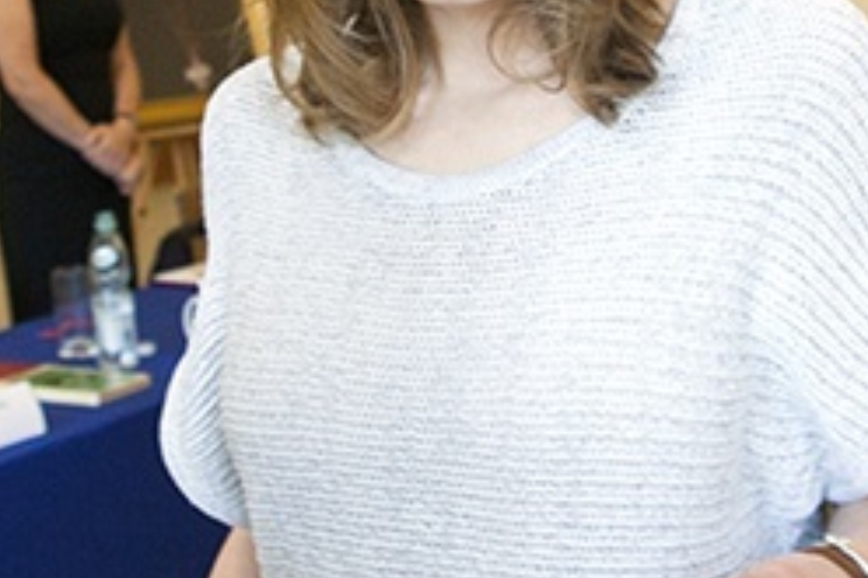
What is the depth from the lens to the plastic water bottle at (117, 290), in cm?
300.1
